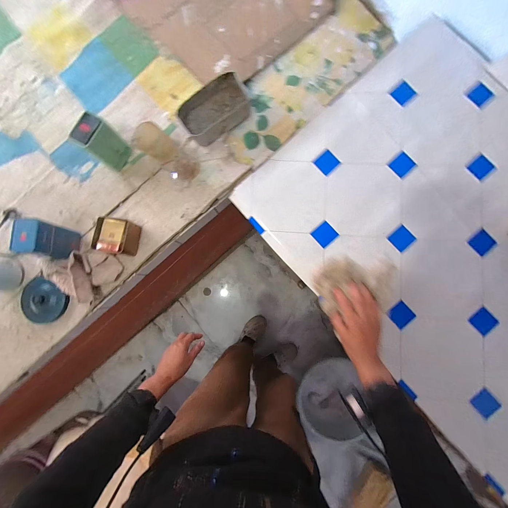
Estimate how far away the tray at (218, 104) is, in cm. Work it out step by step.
Endpoints: (185, 129), (245, 89)
Actual size: about 21.0 cm
Size in pixels = sqrt((245 - 185)^2 + (129 - 89)^2) = 72 px
Focal length: about 240 px
Depth = focal length * actual size / size in pixels = 240 * 21.0 / 72 = 70.0 cm
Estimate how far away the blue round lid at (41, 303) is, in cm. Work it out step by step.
Endpoints: (24, 286), (60, 317)
Actual size: about 13.6 cm
Size in pixels = sqrt((60 - 24)^2 + (317 - 286)^2) = 48 px
Depth = focal length * actual size / size in pixels = 240 * 13.6 / 48 = 68.0 cm
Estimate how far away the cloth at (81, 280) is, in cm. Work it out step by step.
Endpoints: (44, 277), (123, 264)
Actual size: about 22.3 cm
Size in pixels = sqrt((123 - 44)^2 + (277 - 264)^2) = 80 px
Depth = focal length * actual size / size in pixels = 240 * 22.3 / 80 = 66.9 cm
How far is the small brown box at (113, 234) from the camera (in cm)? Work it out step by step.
Endpoints: (93, 232), (140, 241)
Actual size: about 13.4 cm
Size in pixels = sqrt((140 - 93)^2 + (241 - 232)^2) = 48 px
Depth = focal length * actual size / size in pixels = 240 * 13.4 / 48 = 67.0 cm
